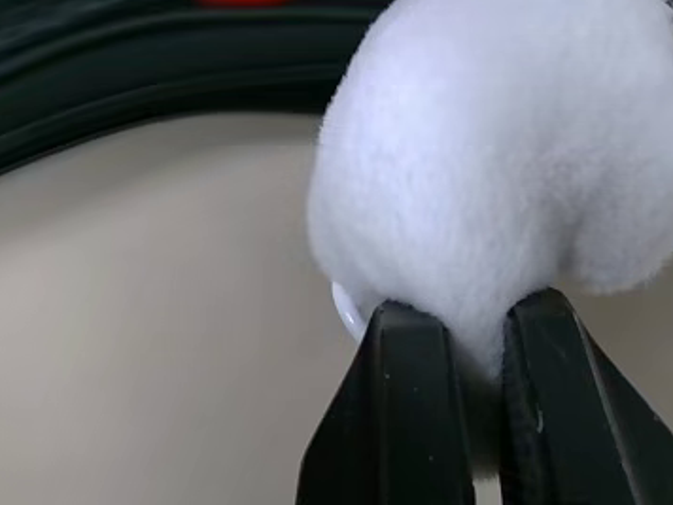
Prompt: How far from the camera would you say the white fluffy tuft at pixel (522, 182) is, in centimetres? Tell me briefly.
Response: The white fluffy tuft at pixel (522, 182) sits 7.7 cm from the camera.

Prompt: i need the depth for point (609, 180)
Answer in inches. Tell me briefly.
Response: From where the picture was taken, point (609, 180) is about 3.2 in away.

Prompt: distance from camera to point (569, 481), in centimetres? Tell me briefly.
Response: The distance from the camera to point (569, 481) is 6.1 cm.

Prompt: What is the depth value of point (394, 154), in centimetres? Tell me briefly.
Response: In this image, the depth of point (394, 154) is roughly 7.8 cm.

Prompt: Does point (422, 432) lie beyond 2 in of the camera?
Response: Yep

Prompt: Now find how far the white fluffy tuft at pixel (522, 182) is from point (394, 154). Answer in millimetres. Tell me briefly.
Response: Point (394, 154) and the white fluffy tuft at pixel (522, 182) are 14 mm apart.

